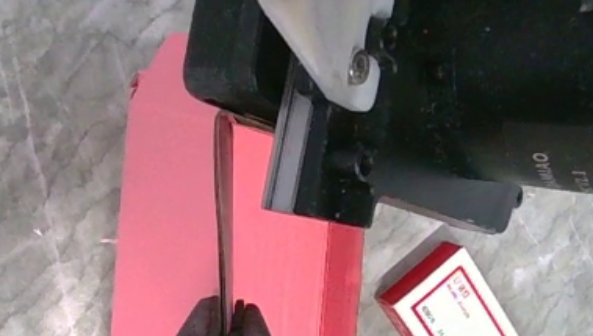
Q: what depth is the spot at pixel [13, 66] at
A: 21.6 centimeters
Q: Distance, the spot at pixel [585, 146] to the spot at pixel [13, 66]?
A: 17.5 centimeters
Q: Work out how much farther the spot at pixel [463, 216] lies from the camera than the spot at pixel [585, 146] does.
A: 3.1 centimeters
